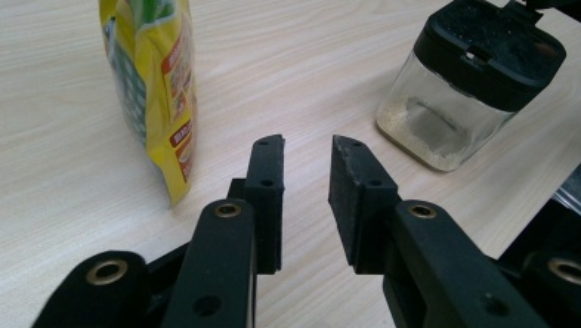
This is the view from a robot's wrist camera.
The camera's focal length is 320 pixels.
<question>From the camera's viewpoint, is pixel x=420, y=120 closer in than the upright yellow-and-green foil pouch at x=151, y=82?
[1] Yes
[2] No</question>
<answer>[2]</answer>
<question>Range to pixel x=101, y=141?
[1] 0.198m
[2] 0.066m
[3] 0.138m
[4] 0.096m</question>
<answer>[1]</answer>
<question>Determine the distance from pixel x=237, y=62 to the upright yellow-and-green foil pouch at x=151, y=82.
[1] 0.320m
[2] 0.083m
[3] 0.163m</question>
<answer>[3]</answer>
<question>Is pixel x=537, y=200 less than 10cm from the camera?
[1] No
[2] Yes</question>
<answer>[1]</answer>
